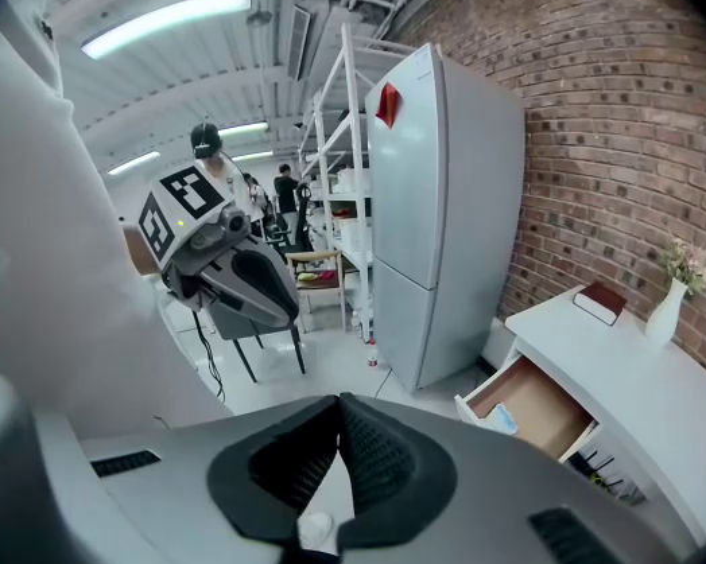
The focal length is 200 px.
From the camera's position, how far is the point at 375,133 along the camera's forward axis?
875 millimetres

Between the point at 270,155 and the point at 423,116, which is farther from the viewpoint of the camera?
the point at 270,155

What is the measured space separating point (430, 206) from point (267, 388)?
4.433 feet

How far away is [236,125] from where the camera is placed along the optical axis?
10.165 ft

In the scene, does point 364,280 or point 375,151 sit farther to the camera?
point 364,280

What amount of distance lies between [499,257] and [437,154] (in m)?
0.62

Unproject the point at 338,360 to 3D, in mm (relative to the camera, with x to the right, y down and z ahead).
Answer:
(-96, 554, 1377)

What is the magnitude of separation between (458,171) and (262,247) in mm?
734

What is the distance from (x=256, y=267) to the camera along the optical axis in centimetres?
22.7

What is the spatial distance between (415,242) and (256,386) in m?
1.28

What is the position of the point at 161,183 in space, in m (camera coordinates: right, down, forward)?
(-0.173, -0.093, 0.131)

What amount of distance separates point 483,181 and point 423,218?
11.69 inches

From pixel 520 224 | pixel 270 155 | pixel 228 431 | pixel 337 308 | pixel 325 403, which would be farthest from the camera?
pixel 270 155

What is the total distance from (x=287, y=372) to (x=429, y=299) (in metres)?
1.04

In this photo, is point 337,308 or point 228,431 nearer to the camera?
point 228,431

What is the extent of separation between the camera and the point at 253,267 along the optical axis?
225mm

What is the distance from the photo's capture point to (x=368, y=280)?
137.1 cm

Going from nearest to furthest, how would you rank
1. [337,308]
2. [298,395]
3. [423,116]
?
[423,116], [298,395], [337,308]

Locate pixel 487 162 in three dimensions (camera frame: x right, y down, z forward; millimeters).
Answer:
(533, -473, 672)

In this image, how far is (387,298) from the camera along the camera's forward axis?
1.16m

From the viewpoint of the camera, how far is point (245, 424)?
0.208ft

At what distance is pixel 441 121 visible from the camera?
55.5 centimetres

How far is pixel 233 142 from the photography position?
3.69 meters
